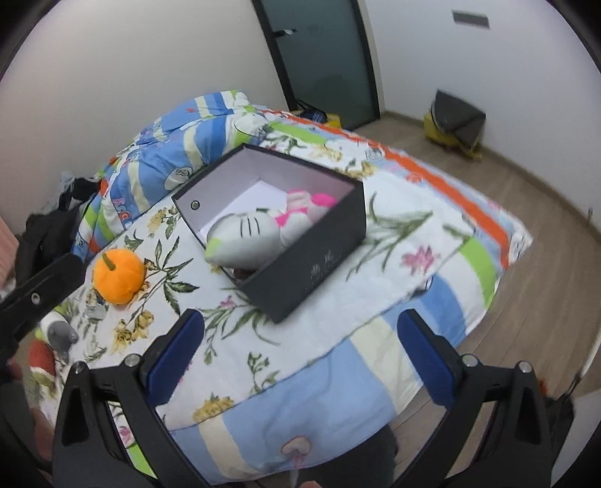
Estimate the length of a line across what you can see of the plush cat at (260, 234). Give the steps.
Physical span ≈ 15.5 cm
Edge pixels: (204, 256), (328, 210)
Span in the image = √((328 − 204)² + (256 − 210)²) = 132 px
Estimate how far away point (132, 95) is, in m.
0.799
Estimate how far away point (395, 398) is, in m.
0.204
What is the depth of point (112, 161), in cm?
84.4
